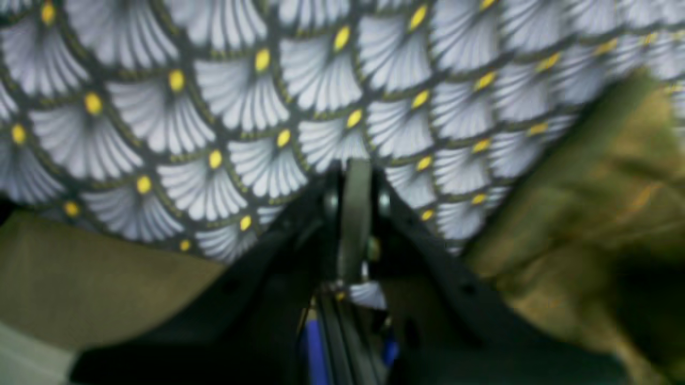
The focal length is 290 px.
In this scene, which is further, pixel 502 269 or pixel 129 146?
pixel 502 269

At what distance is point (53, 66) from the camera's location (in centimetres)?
9.0

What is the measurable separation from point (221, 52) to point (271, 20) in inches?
0.76

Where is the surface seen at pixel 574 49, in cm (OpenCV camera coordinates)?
(9.3, -6.0, 11.8)

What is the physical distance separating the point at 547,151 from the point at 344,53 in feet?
0.340

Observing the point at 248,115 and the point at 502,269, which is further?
the point at 502,269

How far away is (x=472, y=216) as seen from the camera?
5.58 inches

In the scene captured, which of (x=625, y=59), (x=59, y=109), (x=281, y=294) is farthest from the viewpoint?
(x=625, y=59)

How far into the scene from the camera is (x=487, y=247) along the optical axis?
14.5cm

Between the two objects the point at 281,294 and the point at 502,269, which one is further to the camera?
the point at 502,269

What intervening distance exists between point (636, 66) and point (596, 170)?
0.048m

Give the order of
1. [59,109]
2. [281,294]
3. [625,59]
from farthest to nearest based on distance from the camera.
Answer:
[625,59] > [59,109] > [281,294]

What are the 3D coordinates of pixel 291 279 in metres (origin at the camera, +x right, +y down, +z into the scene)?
(-0.015, 0.023, 0.079)

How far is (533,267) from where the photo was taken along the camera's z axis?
0.154 m

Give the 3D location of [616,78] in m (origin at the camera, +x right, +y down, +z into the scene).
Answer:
(0.119, -0.052, 0.127)

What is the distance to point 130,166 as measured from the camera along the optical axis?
0.106 meters

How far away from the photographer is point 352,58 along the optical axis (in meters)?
0.104

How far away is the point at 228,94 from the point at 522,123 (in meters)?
0.120

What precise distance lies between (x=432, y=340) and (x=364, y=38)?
0.316 ft

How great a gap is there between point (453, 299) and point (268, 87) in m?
0.089

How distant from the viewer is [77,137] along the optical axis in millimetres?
99

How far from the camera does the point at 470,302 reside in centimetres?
6.1

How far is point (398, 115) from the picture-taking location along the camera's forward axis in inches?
4.52
